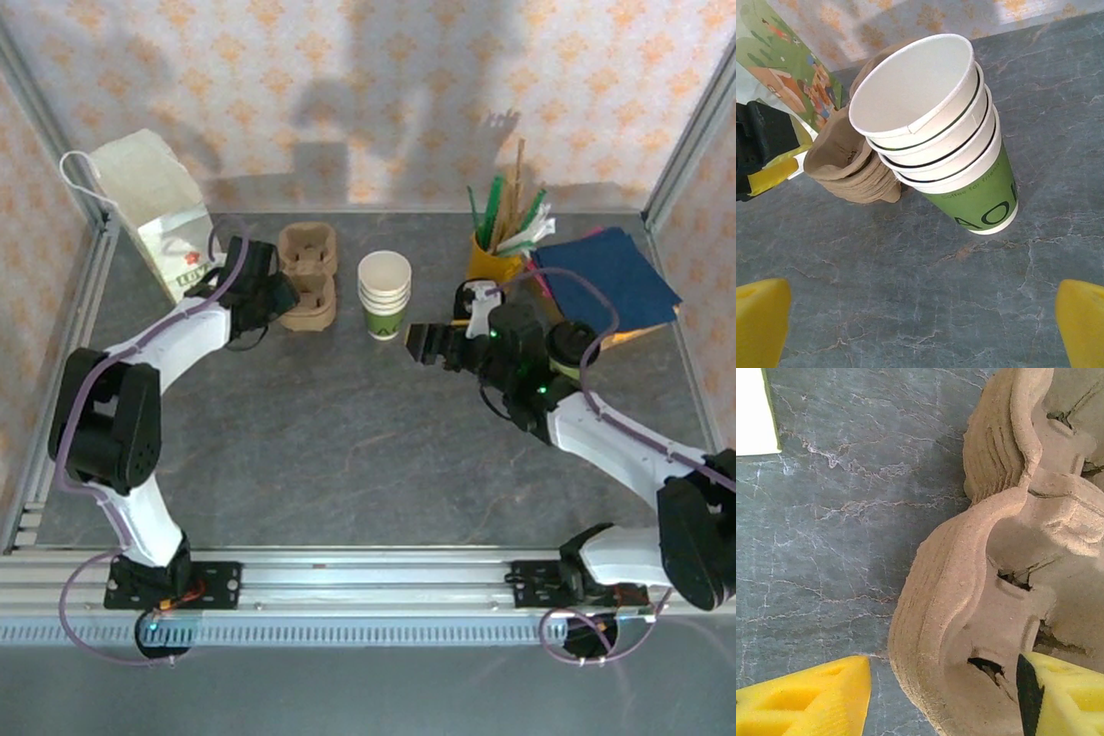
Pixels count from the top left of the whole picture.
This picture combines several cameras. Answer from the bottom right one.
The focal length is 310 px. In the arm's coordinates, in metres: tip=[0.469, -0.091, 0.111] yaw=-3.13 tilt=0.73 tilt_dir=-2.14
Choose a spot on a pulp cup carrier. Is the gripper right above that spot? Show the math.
Pulp cup carrier: at (1059, 563)
Going straight down, the gripper lands at: (932, 664)
Error right in the picture ≈ 0.070 m
Error up in the picture ≈ 0.037 m
Picture right, in the arm's axes = (cos(yaw), sin(yaw)) = (cos(-3.13), sin(-3.13)) = (-1.000, -0.012)
Picture up, in the arm's axes = (-sin(yaw), cos(yaw)) = (0.012, -1.000)
Move = error right · picture right + error up · picture up = 0.070 · (-1.000, -0.012) + 0.037 · (0.012, -1.000) = (-0.070, -0.038) m
Target = tip + move = (0.469, -0.091) + (-0.070, -0.038) = (0.399, -0.129) m
Distance to move = √((-0.070)² + (-0.038)²) = 0.080 m
Lined up (within 0.02 m)? 0.080 ≥ 0.02, so no
